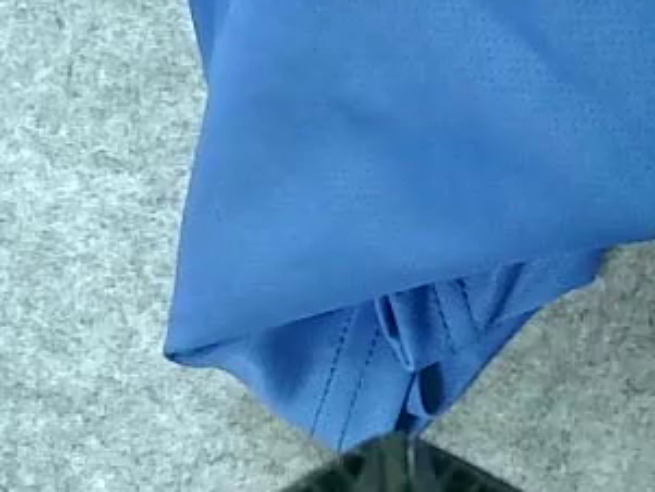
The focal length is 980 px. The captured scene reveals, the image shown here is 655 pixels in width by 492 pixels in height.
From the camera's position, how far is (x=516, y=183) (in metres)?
0.173

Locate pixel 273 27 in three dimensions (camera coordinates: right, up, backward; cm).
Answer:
(-0.9, 3.9, -18.3)

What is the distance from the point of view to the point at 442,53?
6.68 inches

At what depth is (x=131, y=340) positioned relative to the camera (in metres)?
0.253

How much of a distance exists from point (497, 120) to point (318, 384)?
7.9 cm

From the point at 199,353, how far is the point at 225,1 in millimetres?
75

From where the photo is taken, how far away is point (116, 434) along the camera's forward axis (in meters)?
0.255

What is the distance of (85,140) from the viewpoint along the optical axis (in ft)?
0.837

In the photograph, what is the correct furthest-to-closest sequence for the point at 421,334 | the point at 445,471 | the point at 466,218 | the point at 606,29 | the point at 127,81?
the point at 127,81 > the point at 421,334 > the point at 466,218 > the point at 606,29 > the point at 445,471

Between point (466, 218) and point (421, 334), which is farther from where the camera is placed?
point (421, 334)

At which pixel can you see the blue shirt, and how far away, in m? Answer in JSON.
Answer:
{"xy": [516, 55], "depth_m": 0.165}

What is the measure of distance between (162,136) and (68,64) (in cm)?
3.0

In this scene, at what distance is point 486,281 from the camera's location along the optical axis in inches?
8.05

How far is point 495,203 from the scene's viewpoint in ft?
0.582

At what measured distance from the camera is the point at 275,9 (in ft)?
0.596

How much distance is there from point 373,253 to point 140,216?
8.1cm

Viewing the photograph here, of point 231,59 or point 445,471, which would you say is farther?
point 231,59

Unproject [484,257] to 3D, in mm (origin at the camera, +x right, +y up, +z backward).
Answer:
(30, -2, -185)
